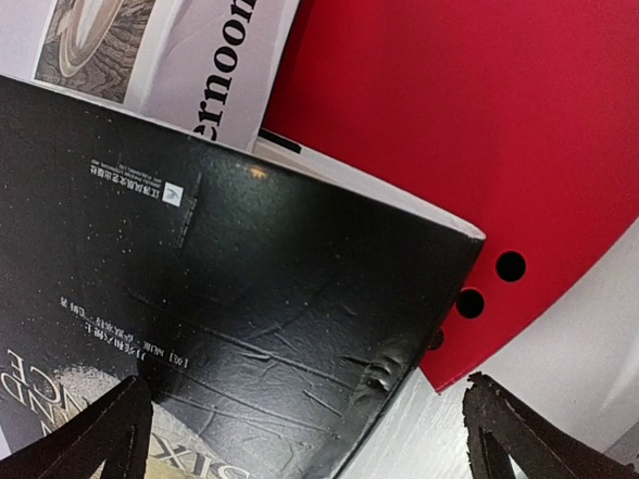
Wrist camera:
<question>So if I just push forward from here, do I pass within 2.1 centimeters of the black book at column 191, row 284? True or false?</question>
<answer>false</answer>
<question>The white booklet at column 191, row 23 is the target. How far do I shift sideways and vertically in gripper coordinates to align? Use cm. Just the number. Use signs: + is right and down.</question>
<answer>-3.1, -9.5</answer>
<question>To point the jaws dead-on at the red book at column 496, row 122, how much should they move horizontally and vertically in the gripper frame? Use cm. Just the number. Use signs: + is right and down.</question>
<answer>+4.7, -7.1</answer>
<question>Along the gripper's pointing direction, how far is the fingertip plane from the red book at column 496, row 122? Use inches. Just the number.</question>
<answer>1.0</answer>
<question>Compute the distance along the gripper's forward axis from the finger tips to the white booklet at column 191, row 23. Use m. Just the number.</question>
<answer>0.032</answer>
